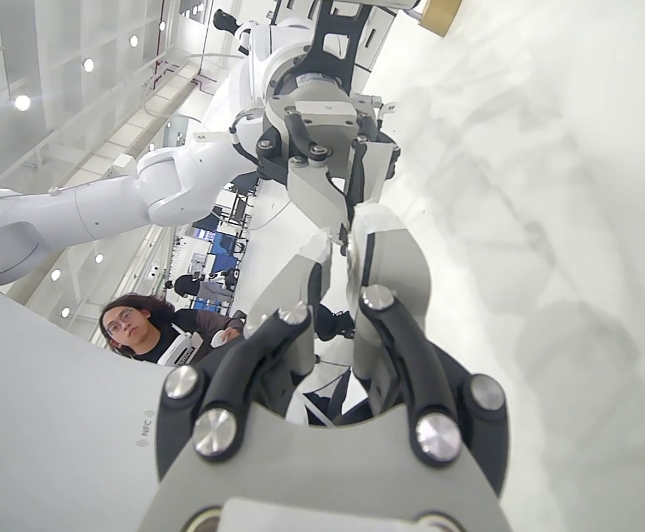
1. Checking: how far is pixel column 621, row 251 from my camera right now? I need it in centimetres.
12.8 cm
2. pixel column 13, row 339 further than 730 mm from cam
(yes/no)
No
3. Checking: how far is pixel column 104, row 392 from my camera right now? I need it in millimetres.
362 mm
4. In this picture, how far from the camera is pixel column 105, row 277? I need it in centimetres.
488.6 cm
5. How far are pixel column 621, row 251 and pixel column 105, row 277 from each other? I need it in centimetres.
600.0 cm
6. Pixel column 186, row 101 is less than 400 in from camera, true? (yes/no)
Yes
